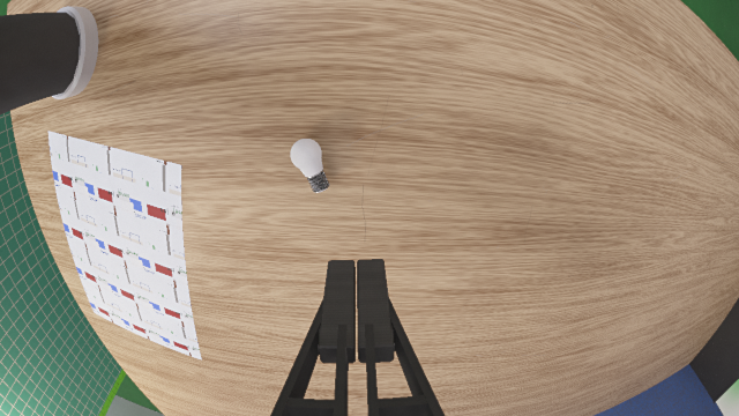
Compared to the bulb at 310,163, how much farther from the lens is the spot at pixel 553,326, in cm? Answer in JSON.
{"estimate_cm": 12.8}
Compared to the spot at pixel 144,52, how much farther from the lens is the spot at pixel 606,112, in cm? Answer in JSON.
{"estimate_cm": 3.1}
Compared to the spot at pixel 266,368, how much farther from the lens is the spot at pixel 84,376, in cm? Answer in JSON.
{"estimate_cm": 14.1}
